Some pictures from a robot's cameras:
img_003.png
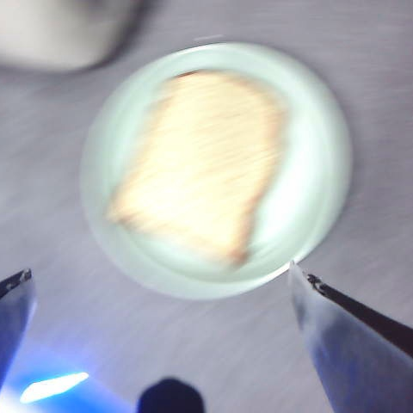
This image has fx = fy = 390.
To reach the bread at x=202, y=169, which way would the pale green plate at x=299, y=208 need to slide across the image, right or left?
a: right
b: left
b
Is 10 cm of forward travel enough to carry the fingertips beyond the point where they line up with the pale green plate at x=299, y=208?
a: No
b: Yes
a
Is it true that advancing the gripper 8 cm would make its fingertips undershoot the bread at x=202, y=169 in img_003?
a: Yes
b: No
a
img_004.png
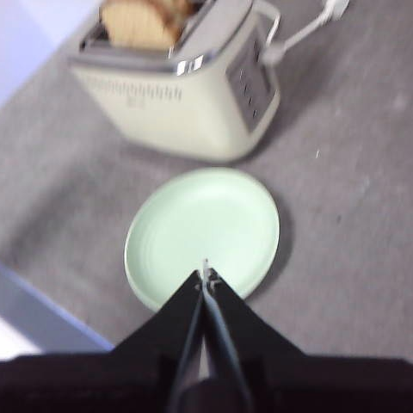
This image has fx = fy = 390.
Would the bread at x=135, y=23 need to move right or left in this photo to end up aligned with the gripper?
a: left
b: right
b
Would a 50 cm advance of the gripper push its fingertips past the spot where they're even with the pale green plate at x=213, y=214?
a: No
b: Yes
b
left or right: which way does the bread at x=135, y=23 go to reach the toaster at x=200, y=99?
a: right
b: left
a
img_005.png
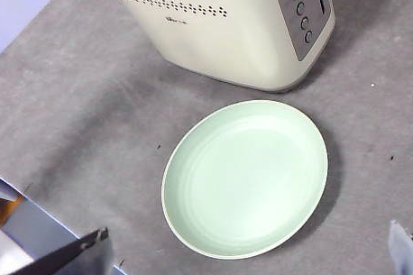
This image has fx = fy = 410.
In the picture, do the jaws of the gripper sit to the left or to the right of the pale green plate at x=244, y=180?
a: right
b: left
a
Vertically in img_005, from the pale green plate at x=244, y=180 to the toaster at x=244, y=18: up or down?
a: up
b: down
a
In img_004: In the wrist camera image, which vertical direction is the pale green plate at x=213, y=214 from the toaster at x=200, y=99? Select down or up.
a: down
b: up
a
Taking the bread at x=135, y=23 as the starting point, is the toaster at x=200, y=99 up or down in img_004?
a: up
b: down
b
